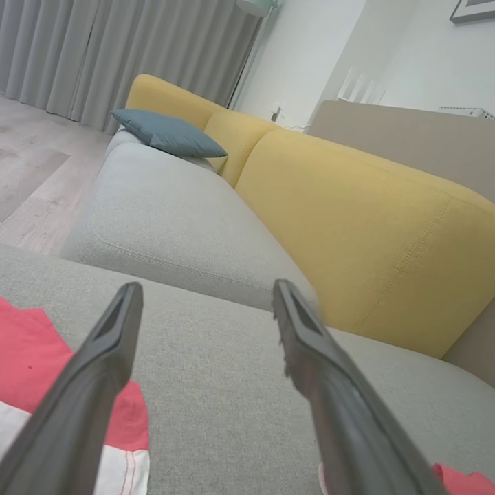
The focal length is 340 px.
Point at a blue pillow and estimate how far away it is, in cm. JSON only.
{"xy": [168, 133], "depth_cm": 162.1}
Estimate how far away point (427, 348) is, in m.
0.78
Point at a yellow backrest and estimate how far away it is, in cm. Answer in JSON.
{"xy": [370, 227], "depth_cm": 75.3}
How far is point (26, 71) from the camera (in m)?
3.07
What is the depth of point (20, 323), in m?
0.27
